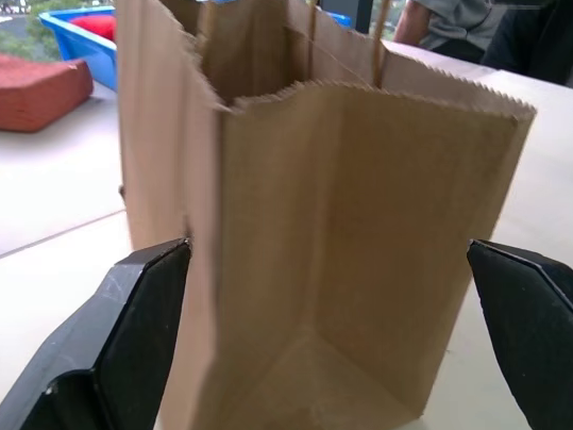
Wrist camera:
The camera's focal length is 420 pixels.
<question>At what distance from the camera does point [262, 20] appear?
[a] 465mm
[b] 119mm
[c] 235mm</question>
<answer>c</answer>
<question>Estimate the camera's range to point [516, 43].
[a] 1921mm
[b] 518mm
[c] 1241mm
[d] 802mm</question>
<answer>d</answer>
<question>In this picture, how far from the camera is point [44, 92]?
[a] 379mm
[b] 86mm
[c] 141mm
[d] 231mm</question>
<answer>a</answer>
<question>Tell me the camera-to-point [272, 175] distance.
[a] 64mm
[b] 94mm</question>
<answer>b</answer>
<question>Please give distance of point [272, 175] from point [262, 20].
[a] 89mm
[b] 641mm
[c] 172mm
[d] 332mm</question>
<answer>c</answer>
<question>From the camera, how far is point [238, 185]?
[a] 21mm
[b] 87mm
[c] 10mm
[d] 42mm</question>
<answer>b</answer>
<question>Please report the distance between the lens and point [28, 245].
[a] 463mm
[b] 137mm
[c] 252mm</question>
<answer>c</answer>
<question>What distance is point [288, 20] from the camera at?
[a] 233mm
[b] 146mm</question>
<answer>a</answer>
